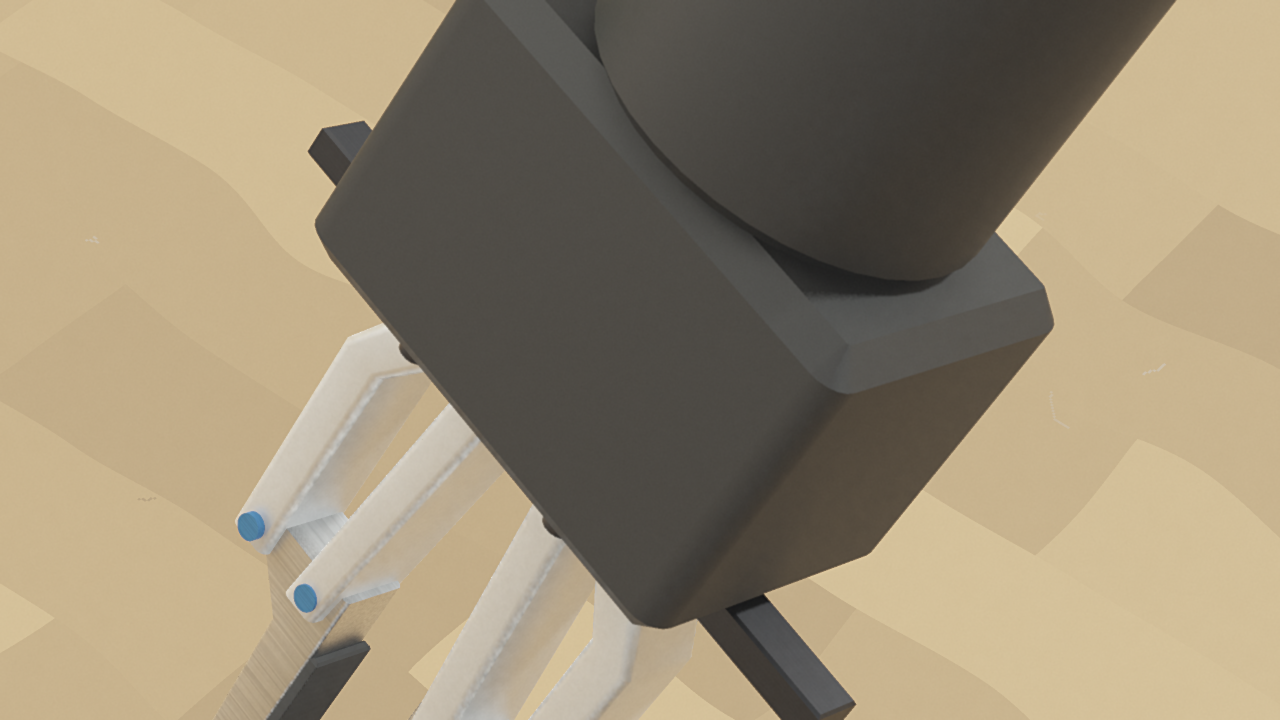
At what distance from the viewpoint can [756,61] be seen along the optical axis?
0.49 meters

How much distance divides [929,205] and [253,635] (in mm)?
498

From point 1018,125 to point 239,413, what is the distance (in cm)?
55.0

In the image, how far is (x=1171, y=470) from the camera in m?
1.01

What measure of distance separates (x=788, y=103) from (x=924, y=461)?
0.245 ft

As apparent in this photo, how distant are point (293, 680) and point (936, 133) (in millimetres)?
162

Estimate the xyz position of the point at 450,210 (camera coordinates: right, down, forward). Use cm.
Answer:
(-2.6, -2.1, 52.7)

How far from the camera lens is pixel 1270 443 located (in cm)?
101.3

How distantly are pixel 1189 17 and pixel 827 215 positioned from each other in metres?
0.65

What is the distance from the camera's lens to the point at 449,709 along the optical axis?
570 mm

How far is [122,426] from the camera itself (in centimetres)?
101.2

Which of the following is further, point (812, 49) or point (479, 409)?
point (479, 409)

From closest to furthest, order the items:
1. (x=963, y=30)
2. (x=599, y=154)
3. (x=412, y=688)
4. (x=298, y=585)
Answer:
(x=963, y=30)
(x=599, y=154)
(x=298, y=585)
(x=412, y=688)

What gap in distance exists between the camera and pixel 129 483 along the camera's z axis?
99.9 cm

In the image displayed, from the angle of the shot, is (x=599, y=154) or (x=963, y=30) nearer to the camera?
(x=963, y=30)

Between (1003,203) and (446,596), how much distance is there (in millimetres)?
486

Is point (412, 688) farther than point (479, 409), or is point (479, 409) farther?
point (412, 688)

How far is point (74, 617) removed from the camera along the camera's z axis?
0.97 m

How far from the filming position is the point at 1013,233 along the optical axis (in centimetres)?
106.3

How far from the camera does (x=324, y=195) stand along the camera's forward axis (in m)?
1.07

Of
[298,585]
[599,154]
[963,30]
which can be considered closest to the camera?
[963,30]

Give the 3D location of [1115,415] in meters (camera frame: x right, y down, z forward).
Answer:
(0.127, 0.015, 1.019)

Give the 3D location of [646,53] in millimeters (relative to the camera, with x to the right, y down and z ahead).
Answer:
(1, -40, 499)
